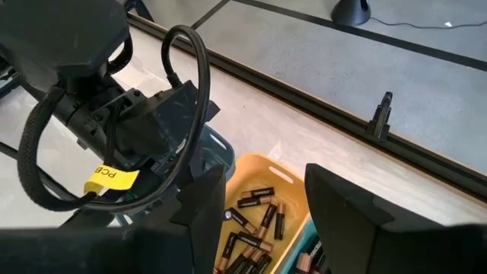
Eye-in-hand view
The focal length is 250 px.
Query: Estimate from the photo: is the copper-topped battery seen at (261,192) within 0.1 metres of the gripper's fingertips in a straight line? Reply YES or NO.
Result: NO
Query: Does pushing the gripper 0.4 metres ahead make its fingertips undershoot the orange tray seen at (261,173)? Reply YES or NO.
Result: NO
